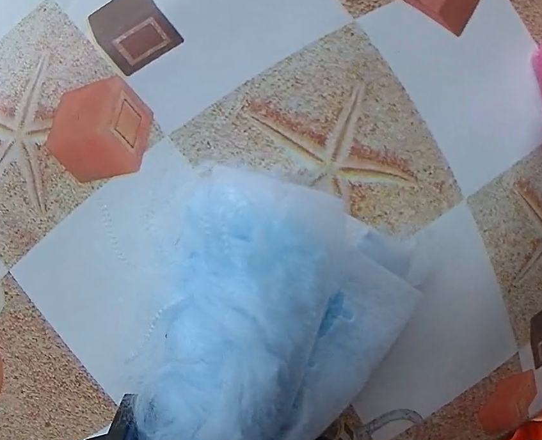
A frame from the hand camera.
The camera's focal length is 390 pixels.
distance from camera to the spot at pixel (452, 338)?
A: 12.1 inches
B: 4.7 inches
C: 7.6 inches
D: 19.5 inches
B
distance from camera to the spot at pixel (185, 144)?
A: 2.9 inches
B: 2.1 inches
C: 4.2 inches
C
distance from camera to the spot at pixel (286, 217)?
A: 4.0 inches
B: 8.6 inches
A
distance from camera to the spot at pixel (387, 25)?
A: 4.2 inches
B: 6.6 inches
A
distance from camera to the spot at pixel (452, 157)?
A: 4.4 inches
B: 2.7 inches
C: 7.3 inches
A
distance from camera to the spot at pixel (503, 317)?
A: 8.3 inches
B: 14.3 inches
C: 4.8 inches
C
